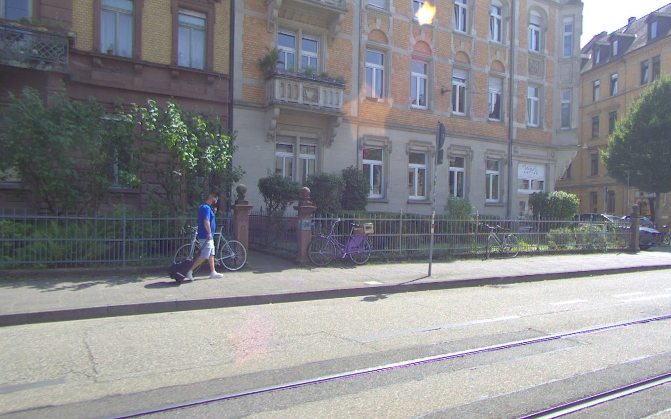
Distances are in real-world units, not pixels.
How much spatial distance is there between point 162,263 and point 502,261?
9.07 meters

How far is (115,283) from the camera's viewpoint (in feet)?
27.8

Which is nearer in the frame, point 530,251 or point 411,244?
point 411,244

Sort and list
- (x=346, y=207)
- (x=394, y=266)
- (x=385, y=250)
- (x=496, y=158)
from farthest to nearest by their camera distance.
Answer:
1. (x=496, y=158)
2. (x=346, y=207)
3. (x=385, y=250)
4. (x=394, y=266)

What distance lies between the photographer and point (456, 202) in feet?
47.1

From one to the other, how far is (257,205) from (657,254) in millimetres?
14448

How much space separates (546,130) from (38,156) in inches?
941

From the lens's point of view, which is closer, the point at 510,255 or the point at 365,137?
the point at 510,255

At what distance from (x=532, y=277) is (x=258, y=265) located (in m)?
6.83

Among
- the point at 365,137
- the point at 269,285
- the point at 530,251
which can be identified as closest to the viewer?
the point at 269,285

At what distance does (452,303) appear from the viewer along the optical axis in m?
7.81

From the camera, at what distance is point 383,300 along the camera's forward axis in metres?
8.17

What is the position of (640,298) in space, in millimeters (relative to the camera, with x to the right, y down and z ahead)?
(5585, 1564, 8500)

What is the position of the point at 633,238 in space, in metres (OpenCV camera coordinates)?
(12.22, 1.14, 19.08)

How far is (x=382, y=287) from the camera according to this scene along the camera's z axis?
374 inches

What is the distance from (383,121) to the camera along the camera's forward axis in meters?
19.9

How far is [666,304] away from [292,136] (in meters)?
13.1

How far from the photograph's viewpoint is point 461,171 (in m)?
22.9

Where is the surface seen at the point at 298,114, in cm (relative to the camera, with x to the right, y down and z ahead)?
(-143, -353, 1781)

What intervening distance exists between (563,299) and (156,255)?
8054mm

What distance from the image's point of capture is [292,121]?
1769cm

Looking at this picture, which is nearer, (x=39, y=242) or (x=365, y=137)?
(x=39, y=242)

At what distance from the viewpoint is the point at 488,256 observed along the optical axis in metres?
14.1
